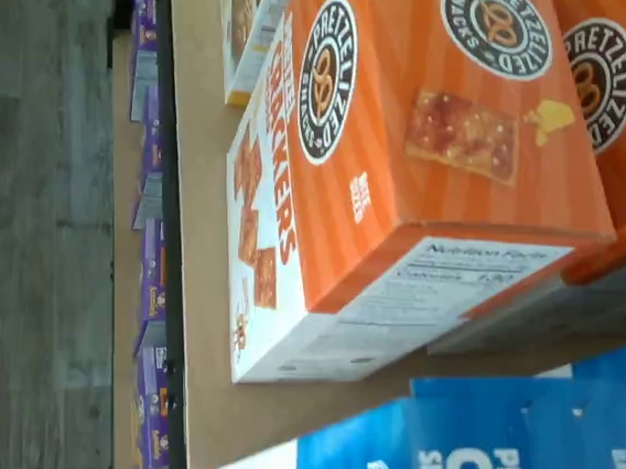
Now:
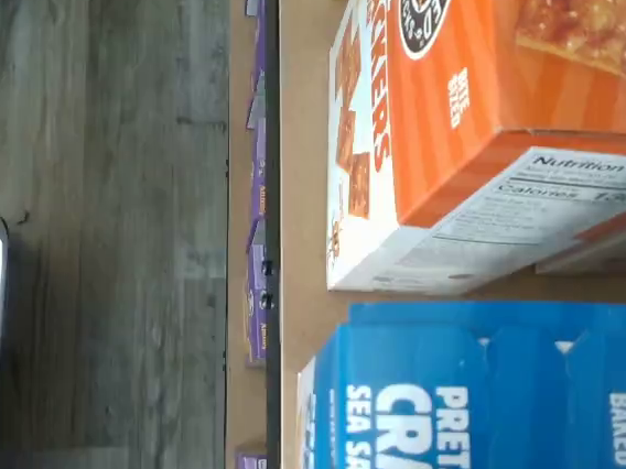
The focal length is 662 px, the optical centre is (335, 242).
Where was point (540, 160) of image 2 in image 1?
[432, 248]
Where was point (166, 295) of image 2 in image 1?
[45, 409]
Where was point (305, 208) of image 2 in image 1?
[209, 304]
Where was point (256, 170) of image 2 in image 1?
[145, 270]
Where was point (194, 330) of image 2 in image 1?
[76, 445]
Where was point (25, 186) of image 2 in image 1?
out of view
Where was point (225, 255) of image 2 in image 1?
[110, 362]
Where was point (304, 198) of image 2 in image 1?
[207, 294]
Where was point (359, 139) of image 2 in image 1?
[264, 235]
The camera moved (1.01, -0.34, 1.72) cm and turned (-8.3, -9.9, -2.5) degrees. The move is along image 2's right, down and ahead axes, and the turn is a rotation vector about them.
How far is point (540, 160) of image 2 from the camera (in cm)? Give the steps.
Match in image 1: (432, 248)
Lens distortion: small
Corrected for the turn = (432, 248) rotated by (8.3, 9.9, 2.5) degrees = (557, 157)
Parallax in x = 557 - 540 = 17 px
Pixels from centre = 557 - 335 = 222 px
Depth = (focal length × move right - pixels from centre × move ahead) / parallax = (662 × 1.01 - 222 × 1.72) / 17 = (668.62 - 381.84) / 17 = 286.78 / 17 = 16.9 cm
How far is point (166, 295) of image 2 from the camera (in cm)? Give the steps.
Match in image 1: (45, 409)
Lens distortion: small
Corrected for the turn = (45, 409) rotated by (8.3, 9.9, 2.5) degrees = (174, 294)
Parallax in x = 174 - 166 = 8 px, too small to triangulate
Depth by eye ≈ 103.8 cm
